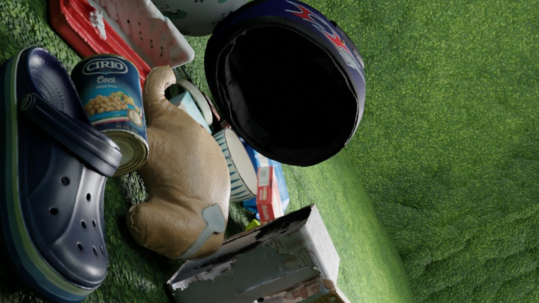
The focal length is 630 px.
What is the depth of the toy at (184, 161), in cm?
72.1
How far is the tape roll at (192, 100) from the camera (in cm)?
95.3
